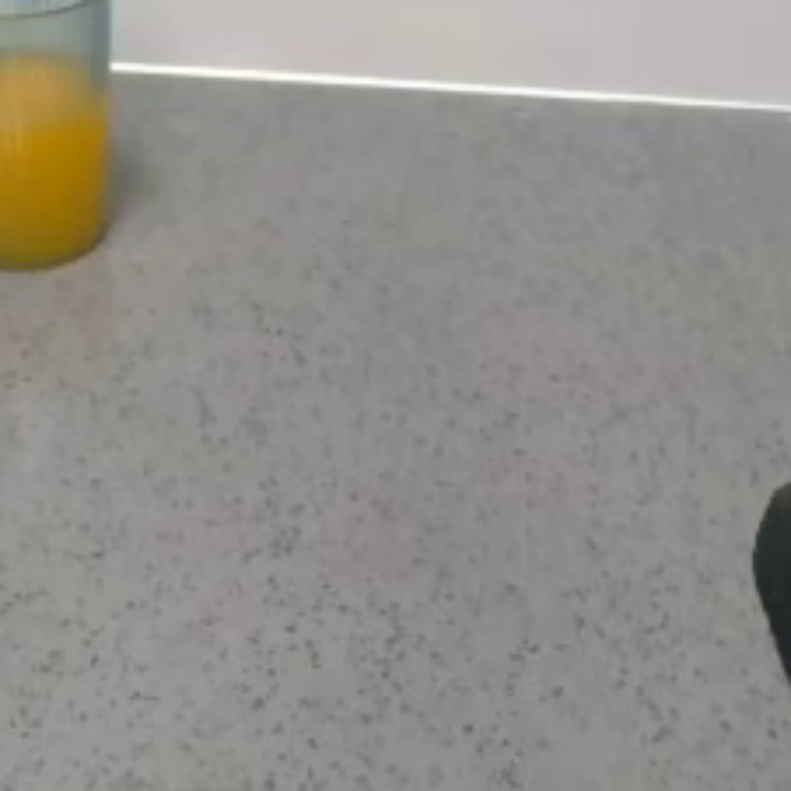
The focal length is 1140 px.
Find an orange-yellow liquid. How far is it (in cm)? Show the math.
Position in the image: (19, 106)
Endpoints: (14, 57), (14, 267)
Apparent span = 267 − 57 = 210 px
Physical span ≈ 8.6 cm
Depth = focal length × physical span ÷ apparent span = 1140 × 8.6 ÷ 210 = 46.7 cm
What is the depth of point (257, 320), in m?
0.46
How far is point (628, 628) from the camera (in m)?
0.35
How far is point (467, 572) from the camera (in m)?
0.37
